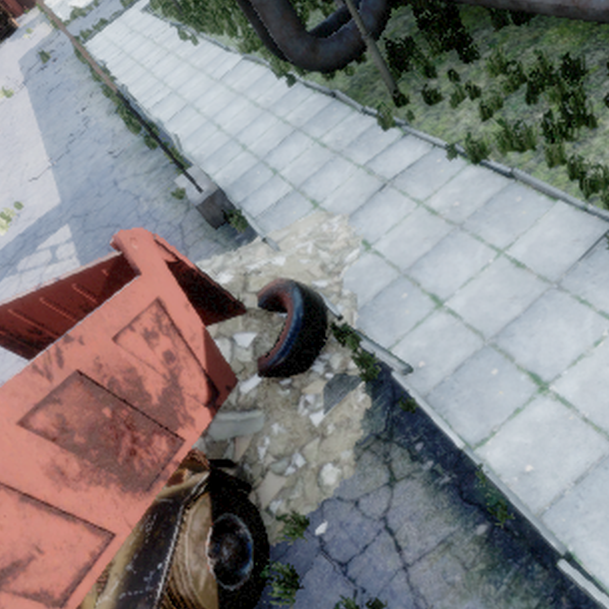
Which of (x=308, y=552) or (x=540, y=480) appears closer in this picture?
(x=540, y=480)

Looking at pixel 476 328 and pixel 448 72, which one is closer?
pixel 476 328

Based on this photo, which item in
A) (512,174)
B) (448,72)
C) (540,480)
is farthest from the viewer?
(448,72)

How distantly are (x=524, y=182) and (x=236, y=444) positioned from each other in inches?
201

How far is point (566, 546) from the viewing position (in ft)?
16.5

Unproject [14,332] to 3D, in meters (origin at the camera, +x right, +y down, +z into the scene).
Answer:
(-3.31, 0.38, 7.96)

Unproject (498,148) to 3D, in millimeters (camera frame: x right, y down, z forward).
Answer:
(2798, -2177, 9031)

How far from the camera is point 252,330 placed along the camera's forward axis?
8.55 meters

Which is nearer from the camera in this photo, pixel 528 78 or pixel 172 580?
pixel 172 580

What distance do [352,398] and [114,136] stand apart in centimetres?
1518

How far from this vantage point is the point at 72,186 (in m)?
19.4

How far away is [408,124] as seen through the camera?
36.7ft

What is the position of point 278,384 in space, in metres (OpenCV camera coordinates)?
(-0.28, 1.03, 8.05)

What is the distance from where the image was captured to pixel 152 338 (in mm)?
5978

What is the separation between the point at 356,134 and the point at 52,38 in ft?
112

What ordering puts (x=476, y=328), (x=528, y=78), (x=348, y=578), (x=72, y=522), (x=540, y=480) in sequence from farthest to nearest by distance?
(x=528, y=78), (x=476, y=328), (x=348, y=578), (x=540, y=480), (x=72, y=522)

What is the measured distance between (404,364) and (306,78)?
32.5 feet

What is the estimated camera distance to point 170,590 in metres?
5.72

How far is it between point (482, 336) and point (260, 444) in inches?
115

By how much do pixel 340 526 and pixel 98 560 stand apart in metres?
2.61

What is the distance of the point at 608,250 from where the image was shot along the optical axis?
6926mm

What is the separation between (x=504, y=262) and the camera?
7727 millimetres

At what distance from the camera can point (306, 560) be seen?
21.1 ft
